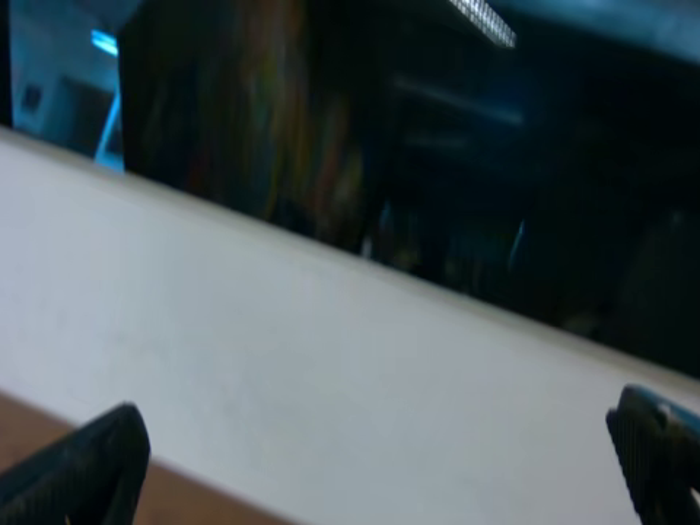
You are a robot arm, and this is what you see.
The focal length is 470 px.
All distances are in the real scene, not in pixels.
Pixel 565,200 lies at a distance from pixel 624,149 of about 12 cm.
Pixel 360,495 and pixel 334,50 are 66 cm apart.
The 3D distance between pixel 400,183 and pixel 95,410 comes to 56 cm.
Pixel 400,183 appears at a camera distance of 74 cm.
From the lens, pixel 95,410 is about 69 cm away.
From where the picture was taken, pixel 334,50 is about 74 cm away.
